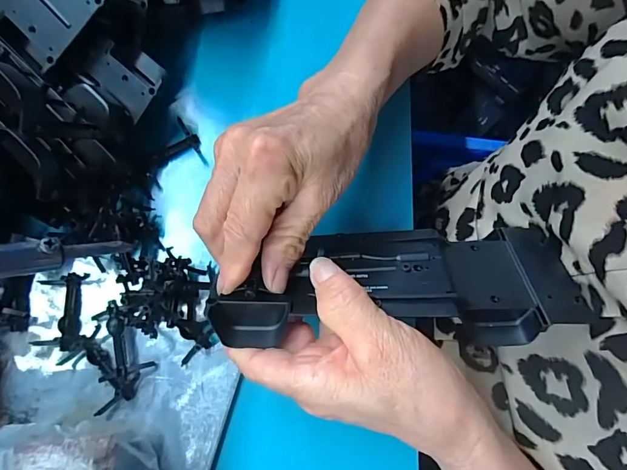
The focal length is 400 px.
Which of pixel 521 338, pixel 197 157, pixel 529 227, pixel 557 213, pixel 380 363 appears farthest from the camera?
pixel 197 157

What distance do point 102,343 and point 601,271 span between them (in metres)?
0.293

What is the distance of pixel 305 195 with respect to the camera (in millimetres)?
196

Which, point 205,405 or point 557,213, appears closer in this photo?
point 557,213

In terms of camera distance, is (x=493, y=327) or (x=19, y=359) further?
(x=19, y=359)

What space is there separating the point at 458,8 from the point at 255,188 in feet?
0.677

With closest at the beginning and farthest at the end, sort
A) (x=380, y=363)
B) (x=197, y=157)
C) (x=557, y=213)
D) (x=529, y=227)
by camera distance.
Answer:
(x=380, y=363)
(x=557, y=213)
(x=529, y=227)
(x=197, y=157)

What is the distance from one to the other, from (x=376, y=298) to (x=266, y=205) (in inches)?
3.02

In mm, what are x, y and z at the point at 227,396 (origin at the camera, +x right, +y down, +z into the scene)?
(-56, 104, 255)

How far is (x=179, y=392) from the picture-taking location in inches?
10.05

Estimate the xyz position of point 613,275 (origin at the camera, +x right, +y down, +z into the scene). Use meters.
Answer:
(0.145, 0.020, 0.191)

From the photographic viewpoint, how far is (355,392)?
177 mm

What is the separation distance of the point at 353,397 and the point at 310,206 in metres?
0.092

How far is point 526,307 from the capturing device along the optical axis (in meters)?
0.205

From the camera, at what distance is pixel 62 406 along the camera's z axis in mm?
252

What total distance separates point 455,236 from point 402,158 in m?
0.081

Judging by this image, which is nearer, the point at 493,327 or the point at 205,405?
the point at 493,327

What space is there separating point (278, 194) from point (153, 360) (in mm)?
155

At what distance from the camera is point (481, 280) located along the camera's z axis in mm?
220

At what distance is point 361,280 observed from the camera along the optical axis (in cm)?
22.1

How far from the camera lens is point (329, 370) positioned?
0.614ft

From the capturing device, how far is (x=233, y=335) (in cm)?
21.7

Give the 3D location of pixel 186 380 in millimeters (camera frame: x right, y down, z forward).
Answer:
(-83, 95, 257)
